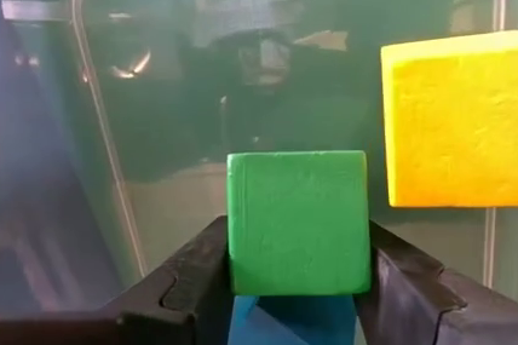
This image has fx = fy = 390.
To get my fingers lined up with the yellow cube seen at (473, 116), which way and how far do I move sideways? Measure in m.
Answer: right 0.032 metres
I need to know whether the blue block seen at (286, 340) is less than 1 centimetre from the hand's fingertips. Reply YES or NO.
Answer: NO
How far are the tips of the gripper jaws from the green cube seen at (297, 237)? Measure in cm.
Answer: about 2.9 centimetres
